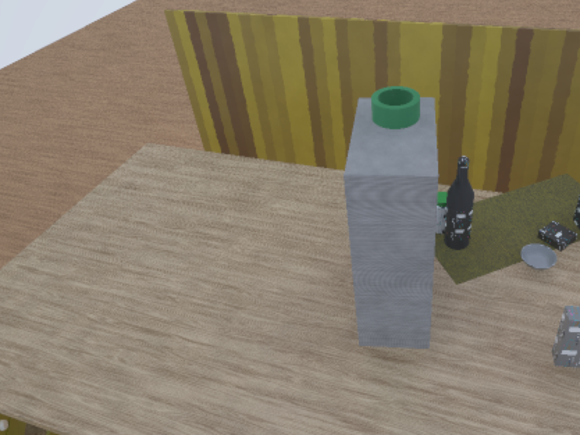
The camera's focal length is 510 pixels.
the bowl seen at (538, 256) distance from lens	139 cm
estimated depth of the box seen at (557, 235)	141 cm
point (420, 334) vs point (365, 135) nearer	point (365, 135)
